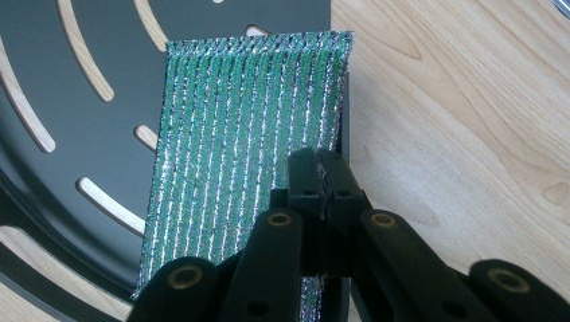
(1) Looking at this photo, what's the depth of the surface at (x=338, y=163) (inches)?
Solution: approximately 3.8 inches
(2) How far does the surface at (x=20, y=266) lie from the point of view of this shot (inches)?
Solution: approximately 4.6 inches
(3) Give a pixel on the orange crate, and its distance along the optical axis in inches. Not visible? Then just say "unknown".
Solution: unknown
